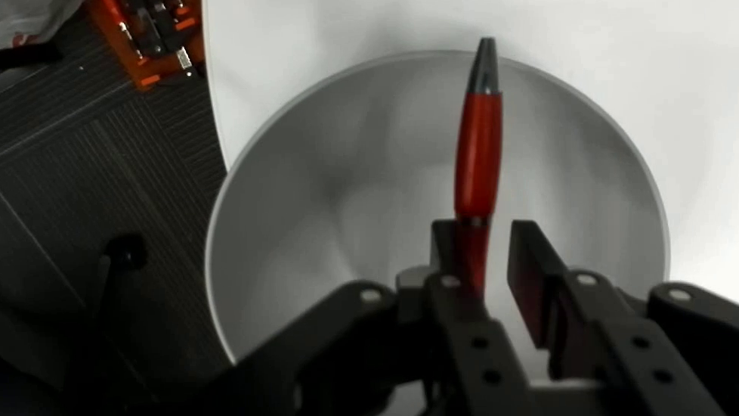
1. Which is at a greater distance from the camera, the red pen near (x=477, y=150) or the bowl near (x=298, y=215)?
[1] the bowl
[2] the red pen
1
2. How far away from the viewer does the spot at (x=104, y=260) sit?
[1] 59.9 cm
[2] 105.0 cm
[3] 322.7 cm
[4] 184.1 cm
2
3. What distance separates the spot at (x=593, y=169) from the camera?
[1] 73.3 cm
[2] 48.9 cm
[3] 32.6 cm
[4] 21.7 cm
4
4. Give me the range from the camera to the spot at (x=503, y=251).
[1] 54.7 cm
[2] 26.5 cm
2
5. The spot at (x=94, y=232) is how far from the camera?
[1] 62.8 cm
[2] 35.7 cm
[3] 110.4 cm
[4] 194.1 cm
3
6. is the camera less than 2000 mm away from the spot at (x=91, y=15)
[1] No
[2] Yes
2
